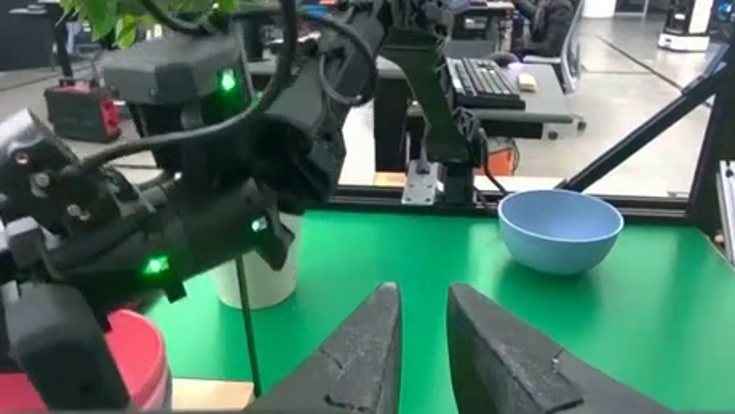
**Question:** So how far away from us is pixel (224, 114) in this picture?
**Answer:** About 27.4 centimeters.

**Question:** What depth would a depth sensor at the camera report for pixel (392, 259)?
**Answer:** Close to 69.4 centimeters.

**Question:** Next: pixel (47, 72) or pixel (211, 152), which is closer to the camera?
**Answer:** Pretty sure it's pixel (211, 152).

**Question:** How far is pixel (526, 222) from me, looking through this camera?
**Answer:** The depth is 70.7 centimeters.

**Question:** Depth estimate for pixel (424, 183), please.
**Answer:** Maybe 87.5 centimeters.

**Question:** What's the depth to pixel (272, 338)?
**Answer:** Looks like 55.2 centimeters.

